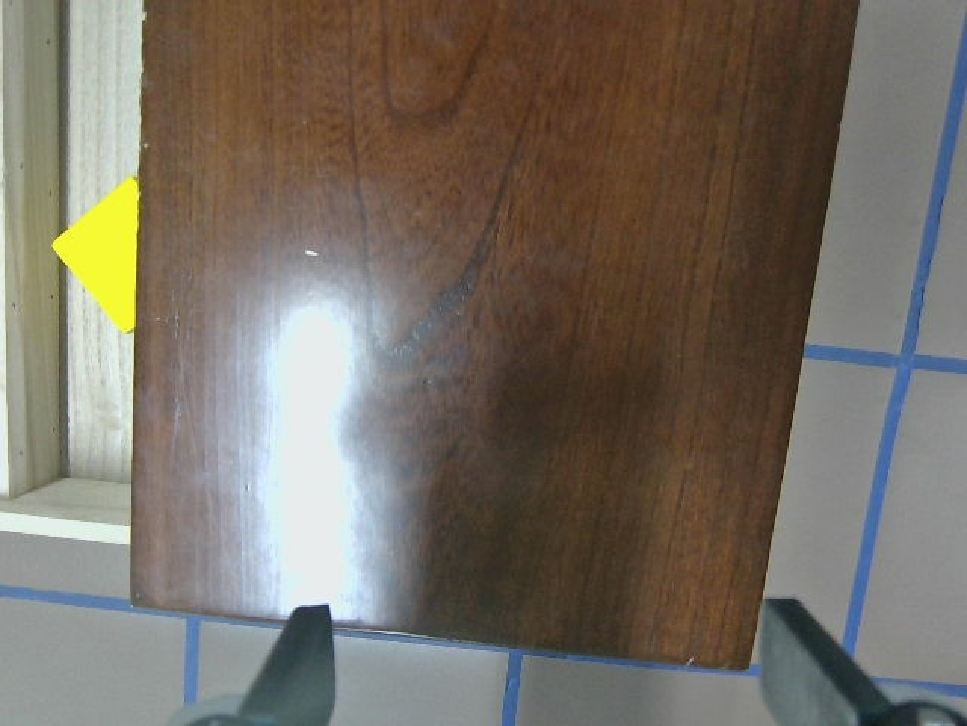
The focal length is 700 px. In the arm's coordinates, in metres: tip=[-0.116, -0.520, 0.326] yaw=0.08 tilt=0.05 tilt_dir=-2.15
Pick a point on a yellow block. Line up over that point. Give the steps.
Yellow block: pixel (98, 245)
Where the gripper would land: (528, 471)
Offset right in the image ≈ -0.185 m
Offset up in the image ≈ 0.090 m
Image right, in the arm's axes = (cos(yaw), sin(yaw)) = (cos(0.08), sin(0.08)) = (0.997, 0.080)
Image up, in the arm's axes = (-sin(yaw), cos(yaw)) = (-0.080, 0.997)
Move = offset right × image right + offset up × image up = -0.185 × (0.997, 0.080) + 0.090 × (-0.080, 0.997) = (-0.192, 0.075) m
New position = tip + move = (-0.116, -0.520) + (-0.192, 0.075) = (-0.308, -0.445) m
Length of the move = √((-0.192)² + 0.075²) = 0.206 m
Lined up before the move (within 0.02 m)? 0.206 ≥ 0.02, so no
